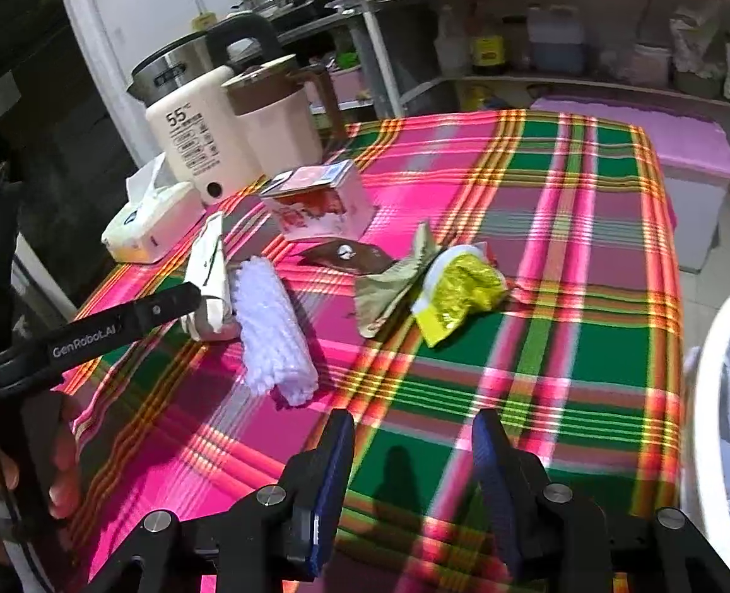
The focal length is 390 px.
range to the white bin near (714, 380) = 111 mm
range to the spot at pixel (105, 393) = 258 mm
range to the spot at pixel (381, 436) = 163 mm
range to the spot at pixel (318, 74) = 351 mm
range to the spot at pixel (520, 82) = 1015 mm
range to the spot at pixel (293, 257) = 296 mm
